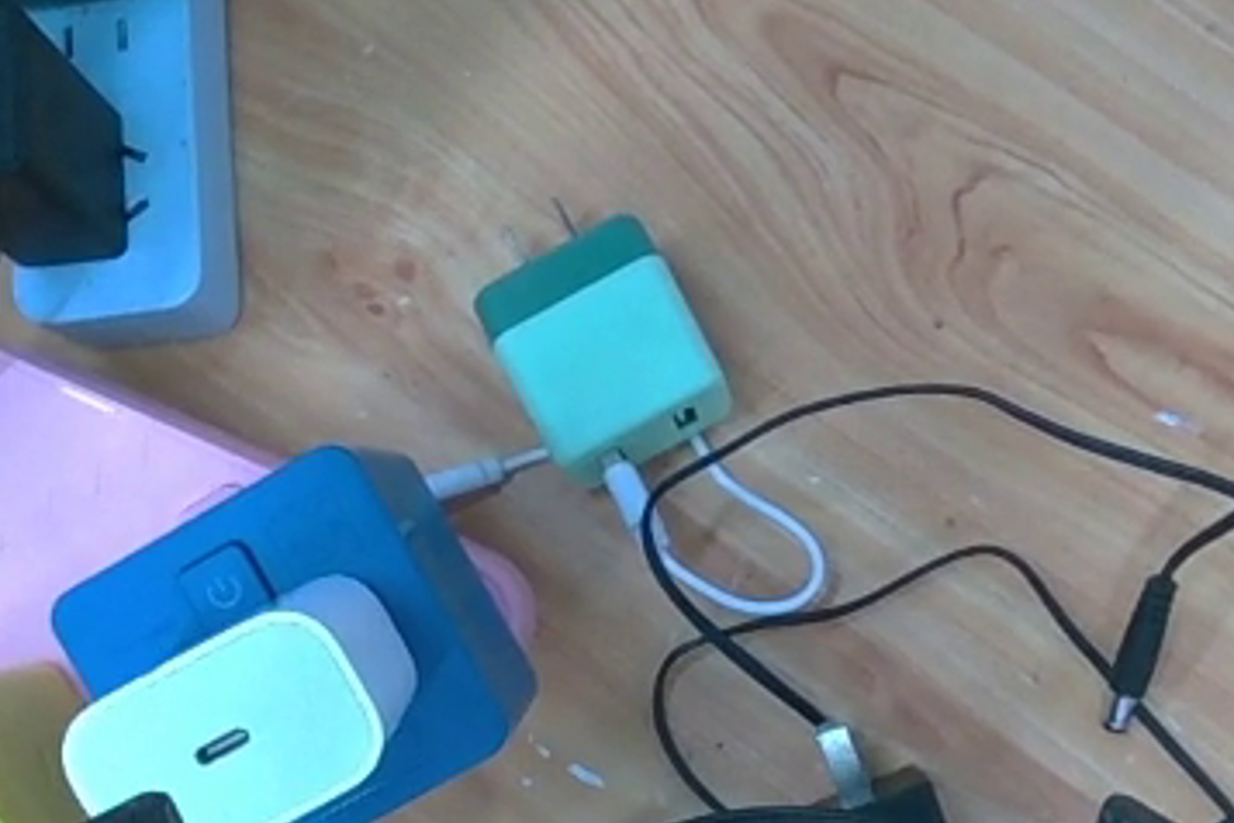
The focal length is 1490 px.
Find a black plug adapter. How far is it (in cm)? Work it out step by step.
Pixel: (8, 133)
Edge pixels: (6, 4), (15, 260)
Size in the image = sqrt((15 - 6)^2 + (260 - 4)^2) = 256 px
True size ≈ 5.2 cm
Depth = focal length * true size / size in the image = 1490 * 5.2 / 256 = 30.3 cm
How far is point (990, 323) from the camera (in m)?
0.334
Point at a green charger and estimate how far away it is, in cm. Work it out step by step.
Pixel: (589, 316)
Edge pixels: (519, 400), (689, 307)
Size in the image = sqrt((689 - 519)^2 + (400 - 307)^2) = 194 px
True size ≈ 4.1 cm
Depth = focal length * true size / size in the image = 1490 * 4.1 / 194 = 31.5 cm
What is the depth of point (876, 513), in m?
0.332
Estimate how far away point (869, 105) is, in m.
0.342
